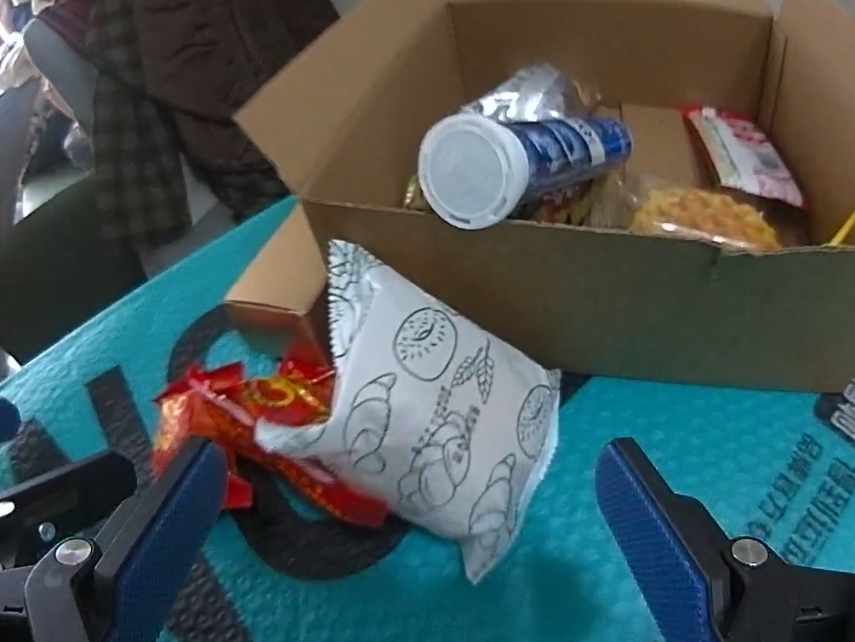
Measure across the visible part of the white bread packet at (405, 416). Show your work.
Real size ≈ 6.3 cm
Edges: (360, 489), (467, 319)
Apparent size = √((467 - 360)² + (489 - 319)²) = 201 px
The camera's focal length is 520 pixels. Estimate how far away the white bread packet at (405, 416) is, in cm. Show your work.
Depth = focal length · real size / apparent size = 520 · 6.3 / 201 = 16.3 cm
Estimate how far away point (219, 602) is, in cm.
16.6
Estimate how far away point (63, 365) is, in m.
0.256
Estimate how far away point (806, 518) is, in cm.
14.2
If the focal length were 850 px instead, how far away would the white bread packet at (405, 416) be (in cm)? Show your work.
Depth = focal length · real size / apparent size = 850 · 6.3 / 201 = 26.6 cm
